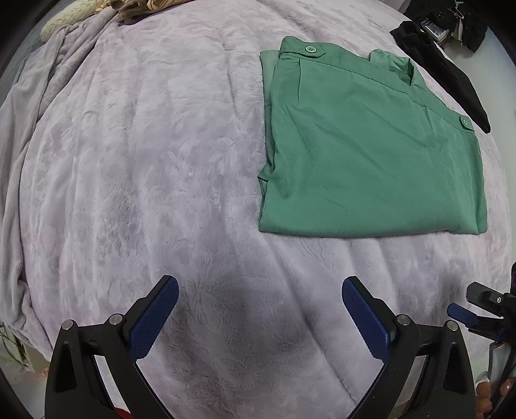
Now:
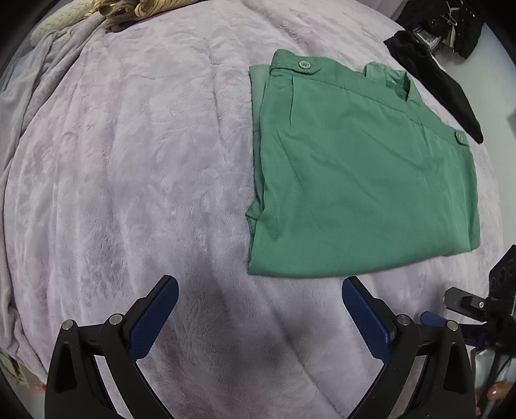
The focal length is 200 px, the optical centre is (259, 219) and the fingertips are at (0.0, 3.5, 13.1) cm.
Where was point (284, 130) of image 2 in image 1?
[292, 103]
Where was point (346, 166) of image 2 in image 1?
[350, 136]
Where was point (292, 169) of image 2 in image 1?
[299, 136]
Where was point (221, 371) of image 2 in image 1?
[228, 330]
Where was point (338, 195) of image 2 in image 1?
[343, 161]
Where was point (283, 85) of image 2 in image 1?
[291, 67]
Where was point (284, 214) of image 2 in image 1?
[293, 175]
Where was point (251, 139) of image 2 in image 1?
[262, 113]
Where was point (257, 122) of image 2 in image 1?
[268, 98]
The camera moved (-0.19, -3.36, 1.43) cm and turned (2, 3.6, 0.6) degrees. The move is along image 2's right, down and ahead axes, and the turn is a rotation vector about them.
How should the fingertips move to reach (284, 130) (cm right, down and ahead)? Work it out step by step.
Same point in image 1: (292, 103)
Lens distortion: too large to triangulate
Estimated depth ~ 20.3 cm
Right of the camera ~ 2.8 cm
Down from the camera ~ -9.9 cm
Offset = (right, down, depth) - fingertips = (2.8, -9.9, 20.3) - (0.0, 3.5, 13.1) = (2.8, -13.4, 7.2) cm
Between the fingers? no
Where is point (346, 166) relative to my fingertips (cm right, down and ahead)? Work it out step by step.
Same point in image 1: (350, 136)
Lens distortion: too large to triangulate
Estimated depth ~ 21.0 cm
Right of the camera ~ 10.1 cm
Down from the camera ~ -6.2 cm
Offset = (right, down, depth) - fingertips = (10.1, -6.2, 21.0) - (0.0, 3.5, 13.1) = (10.1, -9.7, 7.9) cm
Between the fingers? no
